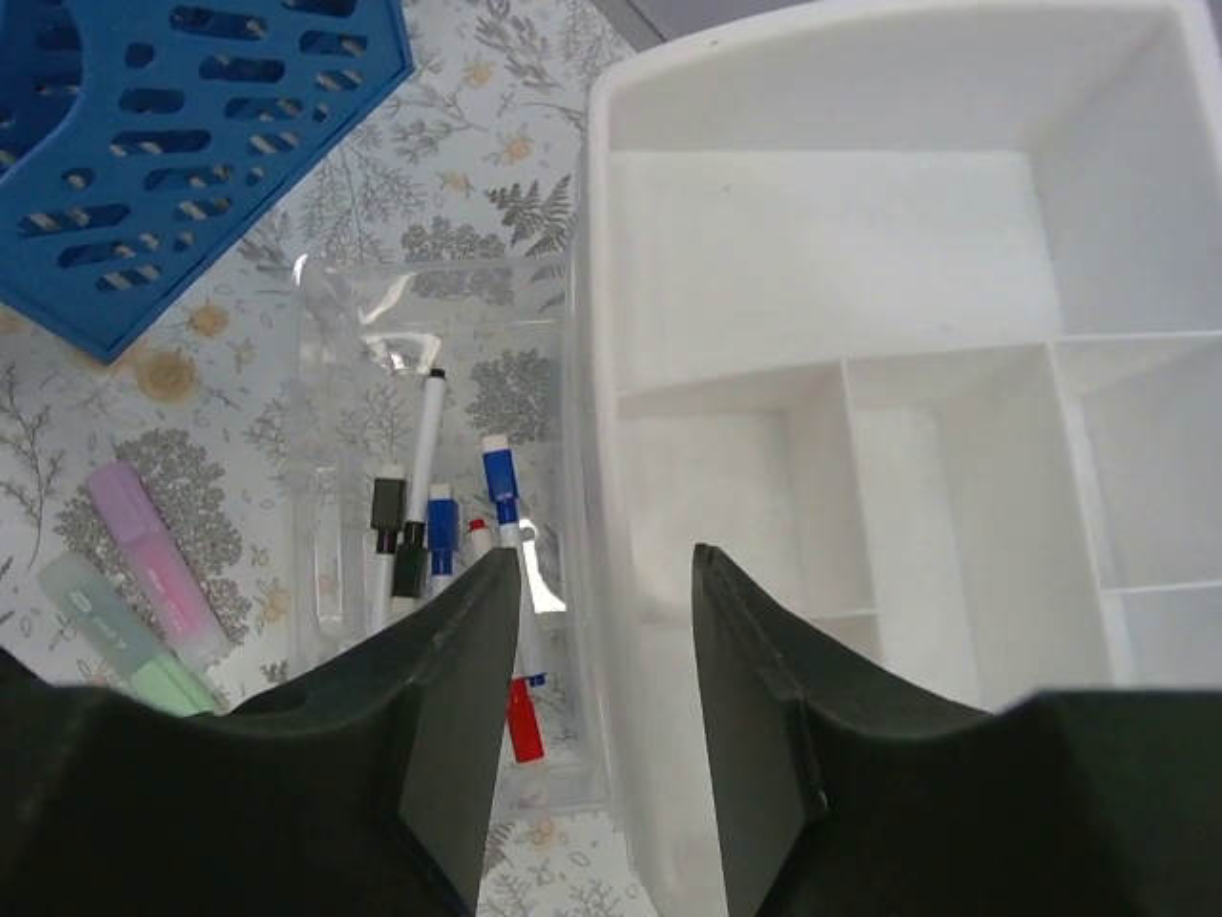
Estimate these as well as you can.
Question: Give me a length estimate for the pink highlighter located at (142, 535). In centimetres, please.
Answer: Around 11.6 cm.

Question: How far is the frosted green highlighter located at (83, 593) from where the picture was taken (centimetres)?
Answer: Around 37.2 cm.

